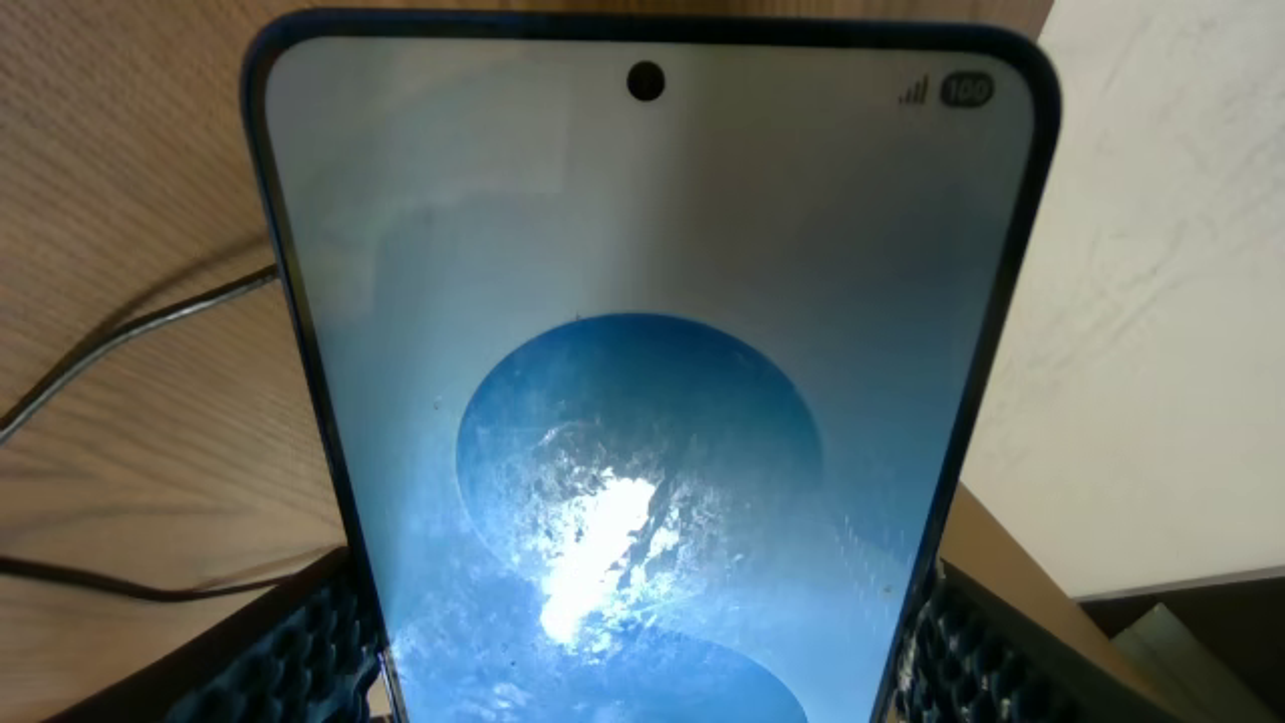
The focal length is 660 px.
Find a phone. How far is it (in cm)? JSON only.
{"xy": [649, 229], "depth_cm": 6.7}
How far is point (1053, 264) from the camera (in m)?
0.524
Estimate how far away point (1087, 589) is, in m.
0.808
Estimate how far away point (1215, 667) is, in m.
0.810
